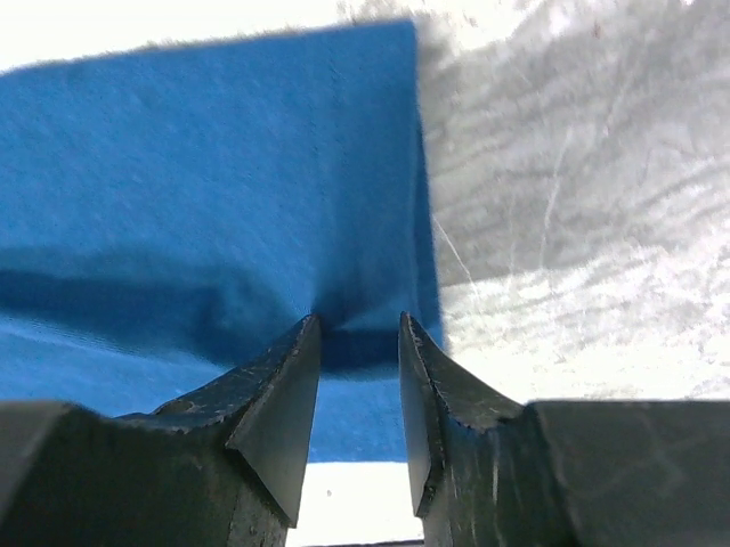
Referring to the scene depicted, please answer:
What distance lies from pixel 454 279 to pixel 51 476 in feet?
0.448

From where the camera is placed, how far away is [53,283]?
0.519ft

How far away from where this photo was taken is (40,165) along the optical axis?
13.4cm

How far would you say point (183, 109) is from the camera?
0.123 metres

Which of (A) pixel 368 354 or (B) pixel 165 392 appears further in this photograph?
(B) pixel 165 392

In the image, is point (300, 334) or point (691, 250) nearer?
point (300, 334)

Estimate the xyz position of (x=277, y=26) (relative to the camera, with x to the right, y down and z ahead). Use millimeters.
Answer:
(-25, -62, 114)

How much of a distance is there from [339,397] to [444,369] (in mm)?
96

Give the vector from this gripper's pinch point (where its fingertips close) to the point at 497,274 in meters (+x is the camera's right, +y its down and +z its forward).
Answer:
(0.048, -0.017, 0.007)

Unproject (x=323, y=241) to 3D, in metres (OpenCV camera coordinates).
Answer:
(-0.016, -0.010, 0.144)

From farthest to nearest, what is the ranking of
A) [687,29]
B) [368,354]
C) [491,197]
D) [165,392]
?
[165,392]
[368,354]
[491,197]
[687,29]

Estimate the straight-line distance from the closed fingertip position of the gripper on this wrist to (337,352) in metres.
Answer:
0.021

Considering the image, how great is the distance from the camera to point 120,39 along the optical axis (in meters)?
0.118

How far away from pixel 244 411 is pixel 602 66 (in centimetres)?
11.8

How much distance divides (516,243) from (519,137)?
36 mm

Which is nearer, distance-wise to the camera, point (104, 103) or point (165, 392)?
point (104, 103)

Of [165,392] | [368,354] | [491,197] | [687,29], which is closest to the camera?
[687,29]

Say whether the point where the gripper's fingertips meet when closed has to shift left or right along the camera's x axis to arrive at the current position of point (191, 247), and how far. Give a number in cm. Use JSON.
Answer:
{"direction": "left", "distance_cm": 5.6}

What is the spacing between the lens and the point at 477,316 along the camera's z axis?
0.553 feet

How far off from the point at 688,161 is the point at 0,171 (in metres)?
0.205

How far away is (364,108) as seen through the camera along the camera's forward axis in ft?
0.393

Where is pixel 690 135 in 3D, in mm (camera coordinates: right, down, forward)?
(88, -38, 124)

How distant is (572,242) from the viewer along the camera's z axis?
147 mm

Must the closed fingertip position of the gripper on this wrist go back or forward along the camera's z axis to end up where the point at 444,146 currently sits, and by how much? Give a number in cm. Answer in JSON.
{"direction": "back", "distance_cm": 1.9}

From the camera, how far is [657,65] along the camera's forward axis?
0.114 meters

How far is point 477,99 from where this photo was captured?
12.2 centimetres

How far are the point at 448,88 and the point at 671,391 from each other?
161 mm
